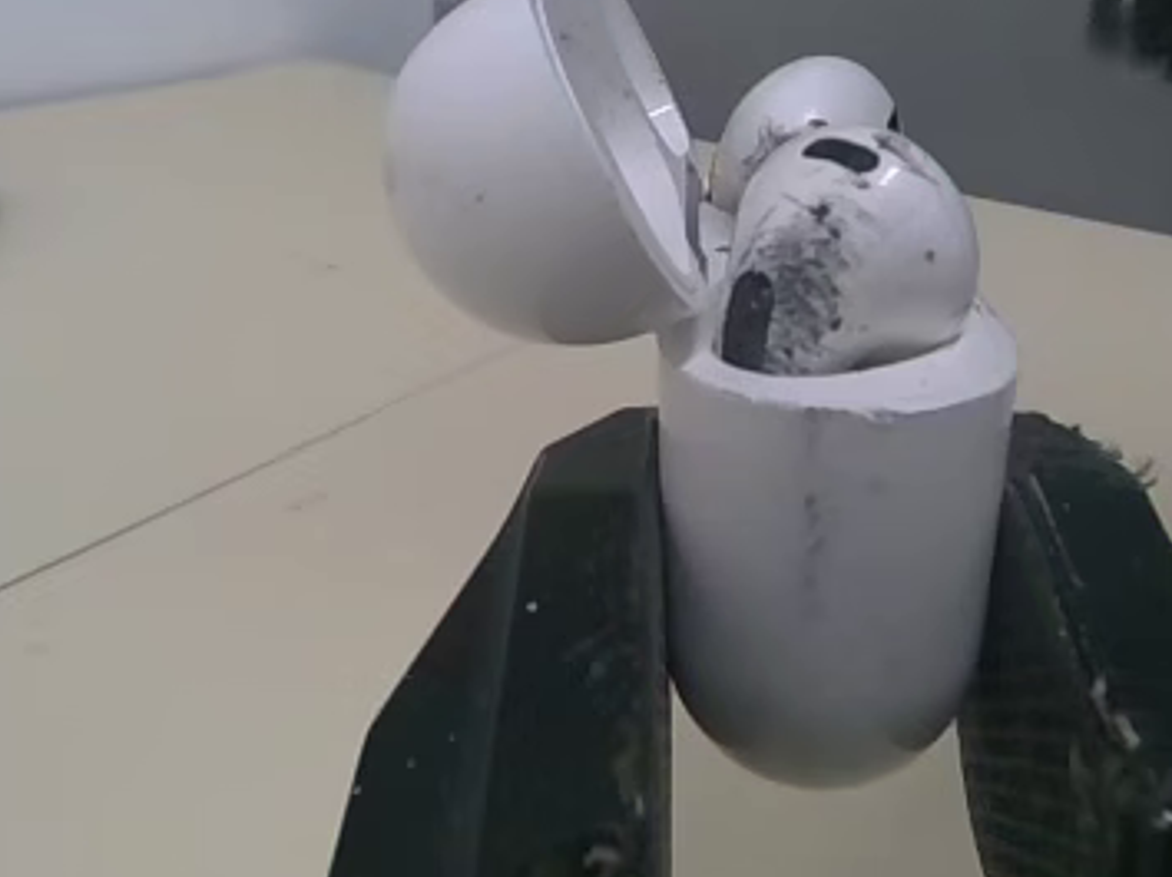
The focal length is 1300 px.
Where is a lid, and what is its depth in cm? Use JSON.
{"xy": [541, 143], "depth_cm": 7.1}
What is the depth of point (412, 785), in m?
0.061
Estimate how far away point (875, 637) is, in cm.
7.2
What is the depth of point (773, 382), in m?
0.069
